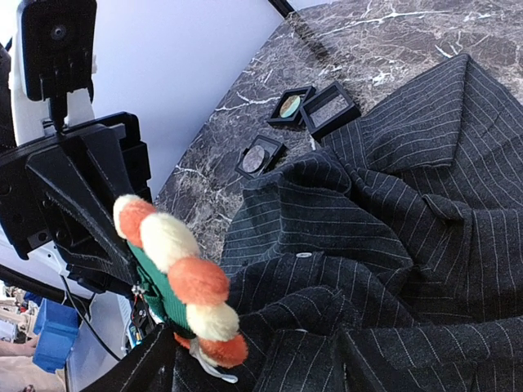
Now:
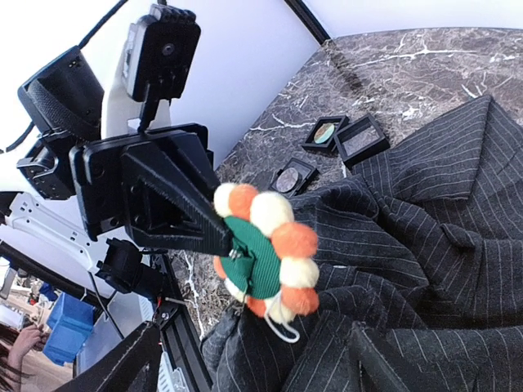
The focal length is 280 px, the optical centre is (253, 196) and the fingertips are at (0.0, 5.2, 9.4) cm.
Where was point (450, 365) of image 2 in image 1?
[445, 366]
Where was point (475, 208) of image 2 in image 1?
[459, 175]
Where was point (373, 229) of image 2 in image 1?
[346, 205]
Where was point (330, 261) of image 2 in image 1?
[298, 245]
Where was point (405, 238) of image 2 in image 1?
[383, 214]
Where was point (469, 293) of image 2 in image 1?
[460, 272]
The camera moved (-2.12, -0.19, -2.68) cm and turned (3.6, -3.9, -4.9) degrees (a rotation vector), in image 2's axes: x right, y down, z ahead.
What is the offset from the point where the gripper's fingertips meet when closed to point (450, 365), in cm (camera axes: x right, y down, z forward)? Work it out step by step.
Match in image 1: (445, 366)
Lens distortion: noticeable, but triangulation still works here
With the camera's turn undone = (445, 366) rotated by (-3.6, 3.9, 4.9) degrees = (466, 419)
Shift in y = 419 − 365 = 54 px
Pixels from centre = 419 − 196 = 223 px
Depth = (focal length × move down − pixels from centre × move ahead) / shift = (280 × (-0.19) − 223 × (-2.68)) / 54 = (-53.2 − (-597.64)) / 54 = 544.44 / 54 = 10.1 cm
Right of the camera ≈ 10.1 cm
Down from the camera ≈ 8.7 cm
From the fingertips = (right, down, depth) − fingertips = (10.1, 8.7, 10.1) − (0.0, 5.2, 9.4) = (10.1, 3.5, 0.7) cm
Between the fingers? no
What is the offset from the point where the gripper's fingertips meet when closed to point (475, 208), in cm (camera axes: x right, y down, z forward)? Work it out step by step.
Match in image 1: (459, 175)
Lens distortion: too large to triangulate
Depth by eye ≈ 21.5 cm
Right of the camera ≈ 21.7 cm
Down from the camera ≈ 1.2 cm
From the fingertips = (right, down, depth) − fingertips = (21.7, 1.2, 21.5) − (0.0, 5.2, 9.4) = (21.7, -4.0, 12.1) cm
Between the fingers? no
